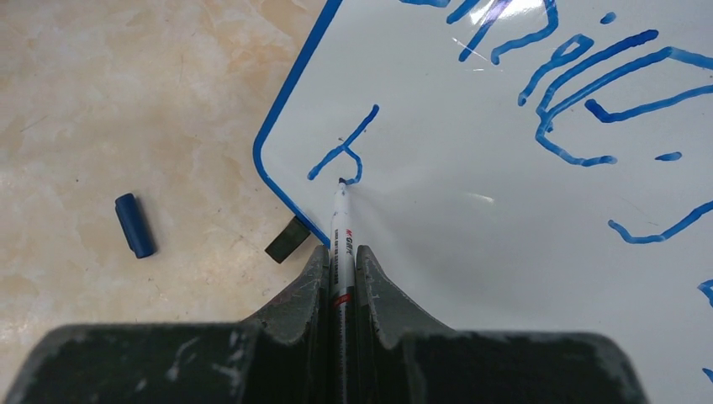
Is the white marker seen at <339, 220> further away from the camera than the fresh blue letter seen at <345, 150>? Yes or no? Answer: no
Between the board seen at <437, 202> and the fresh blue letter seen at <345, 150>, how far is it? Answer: 5 centimeters
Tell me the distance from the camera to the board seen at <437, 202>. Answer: 18 centimeters
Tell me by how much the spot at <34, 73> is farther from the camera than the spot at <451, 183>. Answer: 8 centimeters
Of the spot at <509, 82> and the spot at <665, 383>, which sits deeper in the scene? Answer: the spot at <665, 383>
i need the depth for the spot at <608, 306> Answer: 16 centimeters
